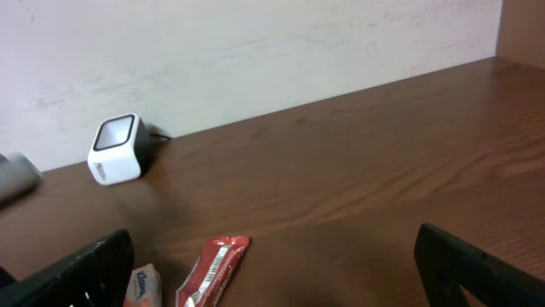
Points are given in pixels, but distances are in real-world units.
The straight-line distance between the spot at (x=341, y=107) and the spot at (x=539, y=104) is 294 mm.
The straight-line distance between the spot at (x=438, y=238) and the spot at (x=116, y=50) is 579 mm.
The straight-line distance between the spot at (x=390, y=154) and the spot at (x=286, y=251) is 206 mm.
